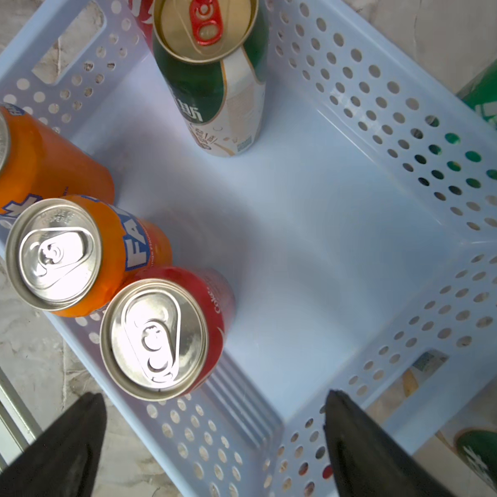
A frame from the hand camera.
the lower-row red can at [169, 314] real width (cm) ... 6.2
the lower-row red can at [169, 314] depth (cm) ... 13.7
